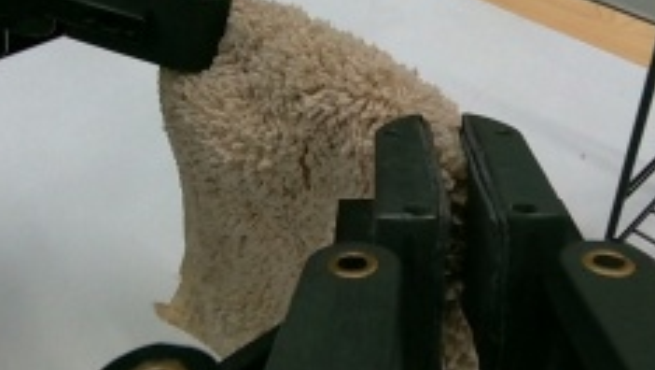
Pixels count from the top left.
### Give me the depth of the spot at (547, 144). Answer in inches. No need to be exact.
15

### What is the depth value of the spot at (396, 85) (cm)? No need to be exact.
12

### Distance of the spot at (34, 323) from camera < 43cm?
yes

